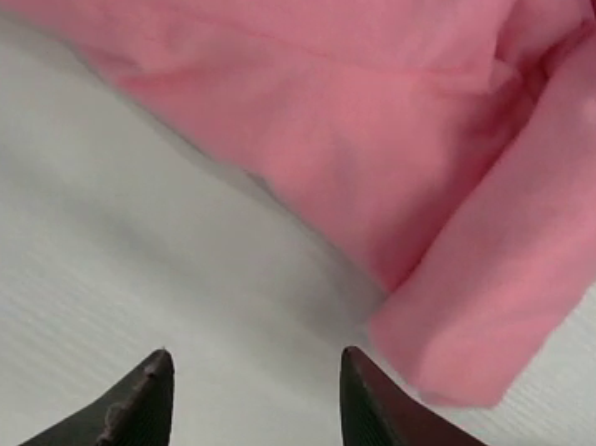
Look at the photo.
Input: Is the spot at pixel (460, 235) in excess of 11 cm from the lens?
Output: yes
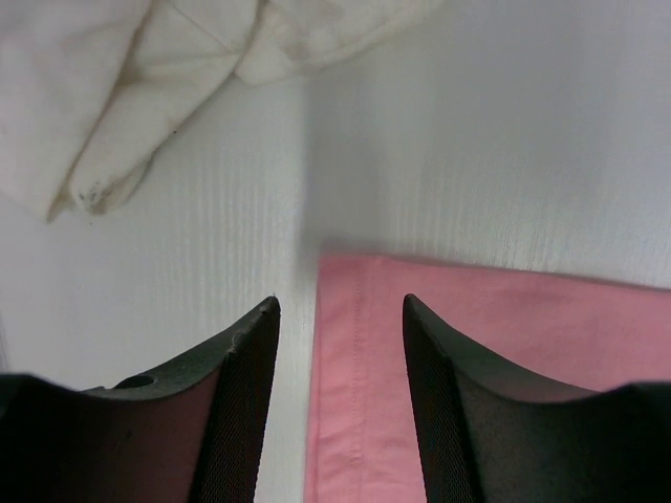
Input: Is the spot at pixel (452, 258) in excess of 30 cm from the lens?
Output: no
